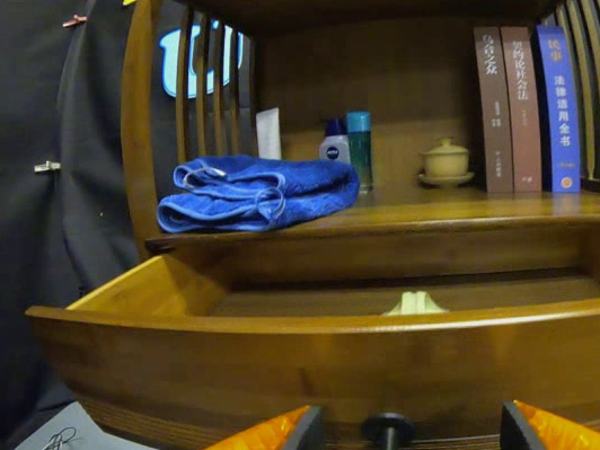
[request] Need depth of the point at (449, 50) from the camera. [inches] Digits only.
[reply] 21.4
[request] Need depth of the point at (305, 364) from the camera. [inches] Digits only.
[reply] 6.3
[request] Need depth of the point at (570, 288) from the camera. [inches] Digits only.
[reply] 12.8
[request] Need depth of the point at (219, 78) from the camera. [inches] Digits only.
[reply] 20.8
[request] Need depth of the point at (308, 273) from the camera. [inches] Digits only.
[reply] 18.9
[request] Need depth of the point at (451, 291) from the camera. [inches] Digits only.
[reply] 15.0
